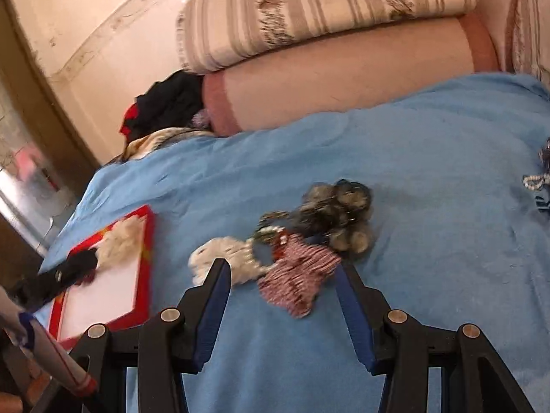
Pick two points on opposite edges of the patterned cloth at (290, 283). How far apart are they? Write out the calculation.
Actual size ≈ 7.1 cm
Edges: (278, 305), (314, 245)
Size in pixels = √((314 - 278)² + (305 - 245)²) = 70 px
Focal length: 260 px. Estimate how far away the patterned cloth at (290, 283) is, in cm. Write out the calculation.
Distance = focal length · actual size / size in pixels = 260 · 7.1 / 70 = 26.4 cm
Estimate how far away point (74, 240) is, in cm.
55.7
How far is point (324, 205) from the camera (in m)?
0.270
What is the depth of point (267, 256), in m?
0.327
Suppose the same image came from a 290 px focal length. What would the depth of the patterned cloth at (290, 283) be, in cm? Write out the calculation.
Distance = focal length · actual size / size in pixels = 290 · 7.1 / 70 = 29.4 cm
